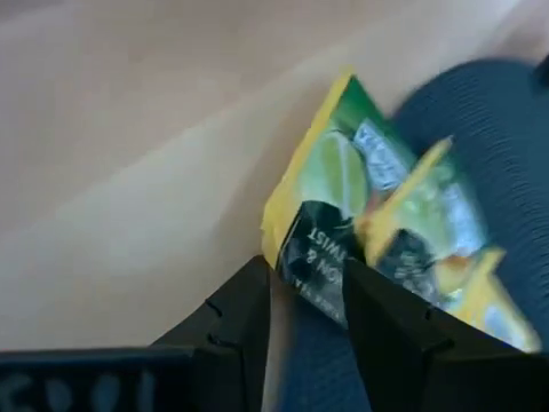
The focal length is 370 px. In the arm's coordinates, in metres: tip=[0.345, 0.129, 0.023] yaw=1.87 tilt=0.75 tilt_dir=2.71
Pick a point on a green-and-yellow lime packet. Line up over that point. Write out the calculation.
Green-and-yellow lime packet: at (331, 197)
Spot straight below the gripper: (311, 273)
Offset right in the picture ~ 0.007 m
Offset up in the picture ~ 0.024 m
Picture right, in the arm's axes = (cos(yaw), sin(yaw)) = (cos(1.87), sin(1.87)) = (-0.295, 0.956)
Picture up, in the arm's axes = (-sin(yaw), cos(yaw)) = (-0.956, -0.295)
Move = offset right * picture right + offset up * picture up = 0.007 * (-0.295, 0.956) + 0.024 * (-0.956, -0.295) = (-0.025, 0.000) m
Target = tip + move = (0.345, 0.129) + (-0.025, 0.000) = (0.320, 0.129) m
Distance to move = sqrt((-0.025)**2 + 0.000**2) = 0.025 m
Lined up already (within 0.02 m)? 0.025 >= 0.02, so no
